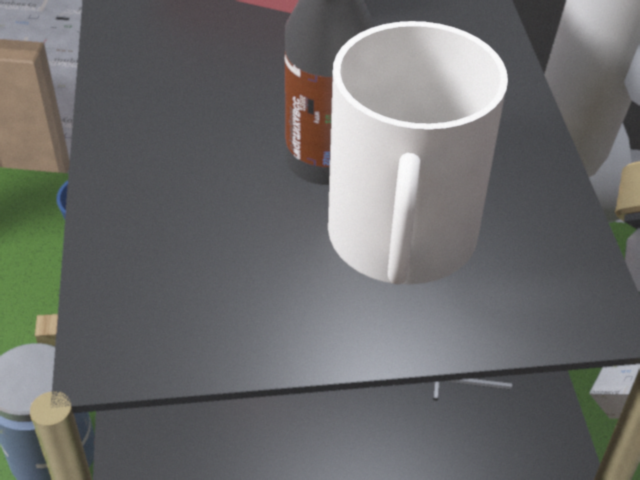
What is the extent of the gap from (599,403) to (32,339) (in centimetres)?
59.1

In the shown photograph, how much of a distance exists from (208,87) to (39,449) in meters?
0.38

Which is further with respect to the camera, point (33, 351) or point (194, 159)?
point (33, 351)

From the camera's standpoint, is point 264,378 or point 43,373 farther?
point 43,373

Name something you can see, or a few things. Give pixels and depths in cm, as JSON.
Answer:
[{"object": "mug", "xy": [427, 155], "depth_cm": 49.5}]

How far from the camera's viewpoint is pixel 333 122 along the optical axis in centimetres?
52.7

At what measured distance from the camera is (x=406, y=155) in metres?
0.49

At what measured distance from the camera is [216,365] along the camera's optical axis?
0.52 meters

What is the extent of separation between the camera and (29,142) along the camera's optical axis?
7.856 feet

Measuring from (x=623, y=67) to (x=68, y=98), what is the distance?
212.4 centimetres

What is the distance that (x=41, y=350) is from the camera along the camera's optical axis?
88.7 cm

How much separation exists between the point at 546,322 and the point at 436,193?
9.8cm

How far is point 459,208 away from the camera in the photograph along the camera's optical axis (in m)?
0.53

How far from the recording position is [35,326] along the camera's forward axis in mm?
1063

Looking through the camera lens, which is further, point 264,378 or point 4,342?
point 4,342

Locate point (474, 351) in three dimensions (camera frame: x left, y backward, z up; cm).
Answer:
(-8.1, -53.3, -5.8)

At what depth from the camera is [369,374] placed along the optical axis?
522 millimetres

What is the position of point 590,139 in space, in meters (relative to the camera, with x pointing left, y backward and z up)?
(-0.239, -0.901, 0.089)
